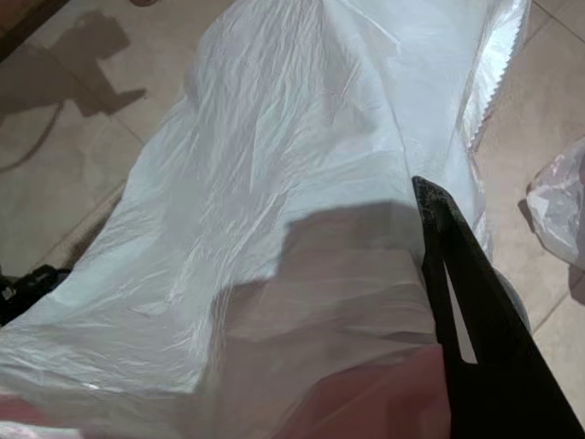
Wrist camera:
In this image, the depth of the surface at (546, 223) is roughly 74.3 cm.
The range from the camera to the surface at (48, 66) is 95.5 cm.
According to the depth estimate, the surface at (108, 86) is 93.4 cm from the camera.
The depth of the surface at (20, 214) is 90.7 cm.
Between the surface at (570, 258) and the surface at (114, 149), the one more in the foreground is the surface at (570, 258).
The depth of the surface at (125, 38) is 94.6 cm.
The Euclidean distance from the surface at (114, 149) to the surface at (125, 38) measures 19.3 cm.
